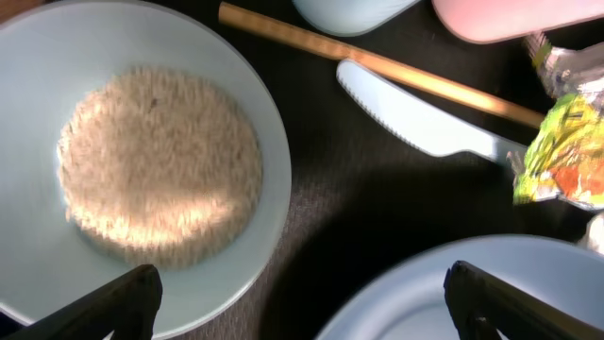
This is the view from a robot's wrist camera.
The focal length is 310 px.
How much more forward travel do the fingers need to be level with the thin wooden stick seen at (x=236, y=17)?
9.0 centimetres.
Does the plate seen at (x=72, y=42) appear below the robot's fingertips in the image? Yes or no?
No.
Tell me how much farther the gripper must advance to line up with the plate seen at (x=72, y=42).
5.0 centimetres.
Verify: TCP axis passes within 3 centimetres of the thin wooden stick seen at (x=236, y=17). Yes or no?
No.
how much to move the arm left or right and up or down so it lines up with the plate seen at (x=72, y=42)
Left by 8.5 centimetres, then up by 6.5 centimetres.
